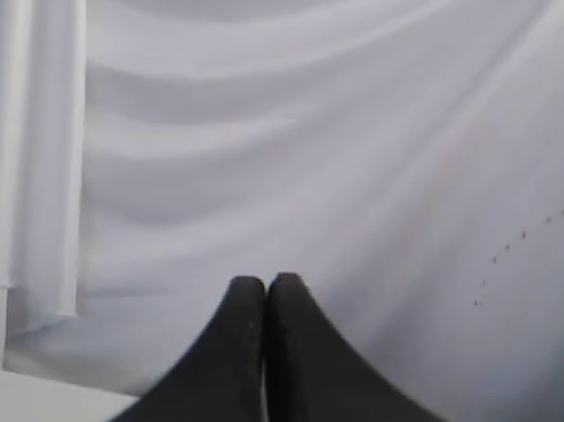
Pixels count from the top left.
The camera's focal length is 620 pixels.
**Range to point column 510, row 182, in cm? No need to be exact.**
89cm or so.

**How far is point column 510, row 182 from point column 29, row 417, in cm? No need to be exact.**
My estimate is 67cm.

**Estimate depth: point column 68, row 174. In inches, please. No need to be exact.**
Its depth is about 33in.

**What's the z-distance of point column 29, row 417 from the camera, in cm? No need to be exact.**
Close to 64cm.

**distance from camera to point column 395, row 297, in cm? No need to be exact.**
That's 91cm.

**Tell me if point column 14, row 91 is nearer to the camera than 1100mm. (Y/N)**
Y

